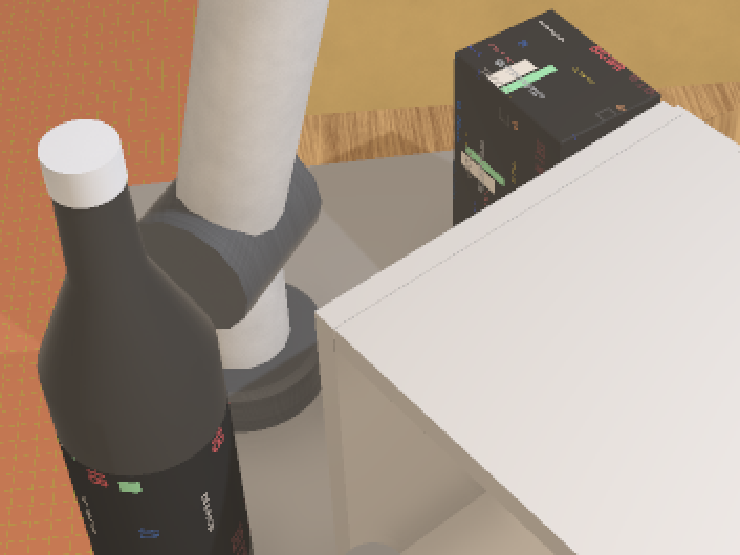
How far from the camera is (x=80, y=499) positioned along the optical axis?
2.159ft

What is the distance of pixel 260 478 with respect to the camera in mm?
801

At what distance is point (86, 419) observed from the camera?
1.956 feet

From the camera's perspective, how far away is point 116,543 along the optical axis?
2.177 feet

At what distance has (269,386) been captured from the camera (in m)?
0.80

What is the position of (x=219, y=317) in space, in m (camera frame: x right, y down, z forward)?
(-0.078, 0.020, 0.756)

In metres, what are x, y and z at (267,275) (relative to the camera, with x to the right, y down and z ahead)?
(-0.052, -0.001, 0.747)

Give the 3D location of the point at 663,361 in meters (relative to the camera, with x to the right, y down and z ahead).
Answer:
(0.116, 0.033, 0.579)

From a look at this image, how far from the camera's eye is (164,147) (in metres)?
2.00

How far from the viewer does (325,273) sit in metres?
0.91

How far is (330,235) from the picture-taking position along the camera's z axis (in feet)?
3.05

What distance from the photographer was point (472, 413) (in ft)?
1.85
